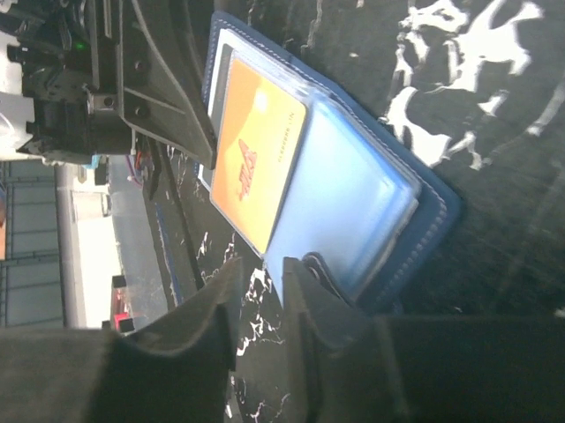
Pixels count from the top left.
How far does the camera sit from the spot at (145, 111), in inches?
Approximately 9.7 inches.

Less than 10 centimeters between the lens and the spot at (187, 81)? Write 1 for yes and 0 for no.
0

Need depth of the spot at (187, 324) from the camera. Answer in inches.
Approximately 3.1 inches.

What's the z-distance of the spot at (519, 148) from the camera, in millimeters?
Approximately 96 millimeters.

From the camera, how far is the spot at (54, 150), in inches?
Approximately 17.6 inches.

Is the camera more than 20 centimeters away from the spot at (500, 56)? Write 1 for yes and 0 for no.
0

